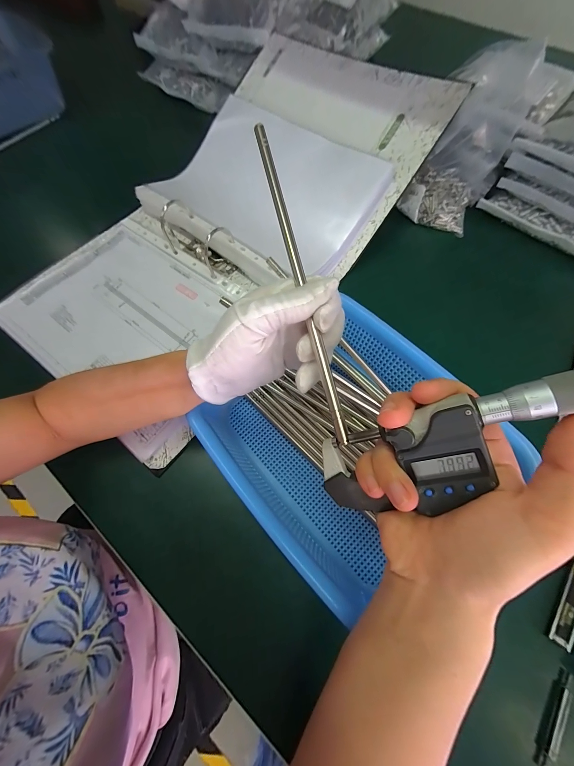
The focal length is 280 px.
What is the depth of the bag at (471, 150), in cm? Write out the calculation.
Edges: (512, 40), (435, 229)
Physical size ≈ 28.1 cm
Apparent size = √((512 - 435)² + (229 - 40)²) = 204 px
Distance from the camera = focal length · physical size / apparent size = 280 · 28.1 / 204 = 38.6 cm
